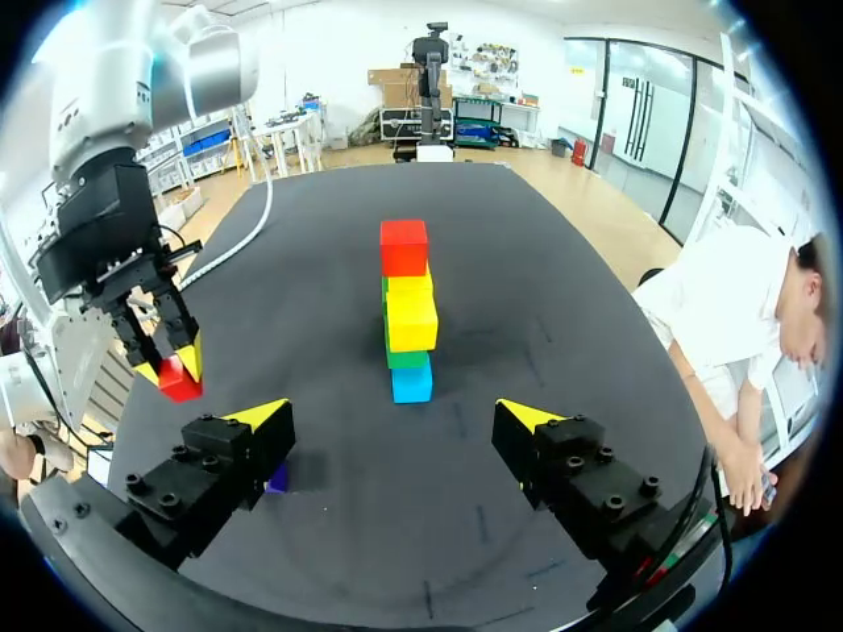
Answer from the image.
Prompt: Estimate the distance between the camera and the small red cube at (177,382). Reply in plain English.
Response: It's 16.0 cm away.

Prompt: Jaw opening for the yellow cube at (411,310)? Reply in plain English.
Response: Roughly 3.0 cm.

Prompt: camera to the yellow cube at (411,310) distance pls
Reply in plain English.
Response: Estimated at 17.5 cm.

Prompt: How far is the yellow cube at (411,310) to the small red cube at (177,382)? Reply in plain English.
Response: It comes to 19.4 cm.

